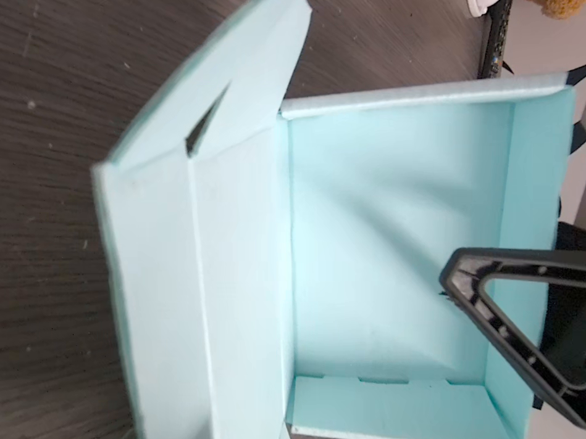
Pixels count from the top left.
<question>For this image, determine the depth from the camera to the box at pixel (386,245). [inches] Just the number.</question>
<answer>9</answer>
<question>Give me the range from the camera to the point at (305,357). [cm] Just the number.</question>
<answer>24</answer>
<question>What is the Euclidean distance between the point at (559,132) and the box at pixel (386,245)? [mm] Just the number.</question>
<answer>78</answer>
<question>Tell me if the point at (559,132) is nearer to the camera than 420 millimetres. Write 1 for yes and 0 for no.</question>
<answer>1</answer>
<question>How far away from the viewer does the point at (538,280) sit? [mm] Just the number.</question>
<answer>185</answer>
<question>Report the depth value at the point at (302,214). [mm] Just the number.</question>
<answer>226</answer>
